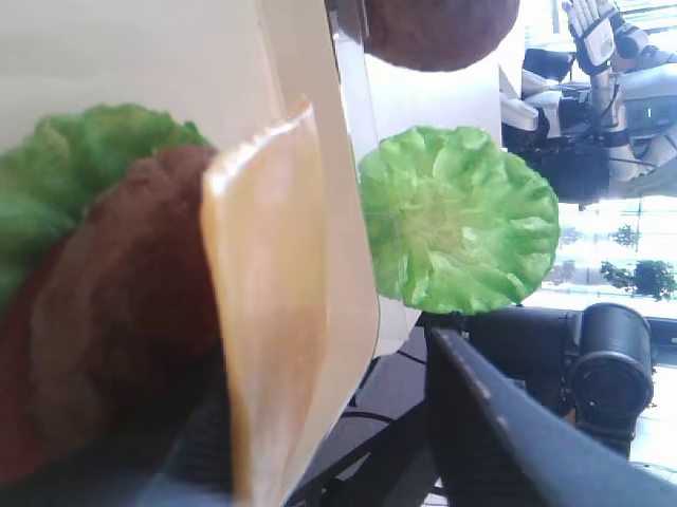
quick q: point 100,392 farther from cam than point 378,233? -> no
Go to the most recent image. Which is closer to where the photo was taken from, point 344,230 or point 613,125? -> point 344,230
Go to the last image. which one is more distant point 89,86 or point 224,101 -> point 224,101
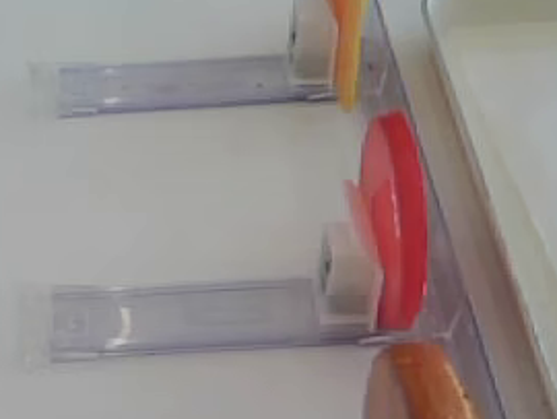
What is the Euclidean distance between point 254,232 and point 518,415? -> 13.4 cm
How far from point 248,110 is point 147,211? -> 8.2 cm
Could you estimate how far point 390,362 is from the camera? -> 30.0 cm
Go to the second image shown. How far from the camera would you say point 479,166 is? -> 46.5 cm
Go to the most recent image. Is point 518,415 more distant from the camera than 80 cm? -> no
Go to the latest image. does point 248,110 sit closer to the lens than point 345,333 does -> no
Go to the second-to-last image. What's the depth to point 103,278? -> 9.7 cm
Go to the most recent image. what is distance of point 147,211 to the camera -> 45.5 cm
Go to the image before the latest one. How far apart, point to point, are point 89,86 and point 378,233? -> 17.6 cm
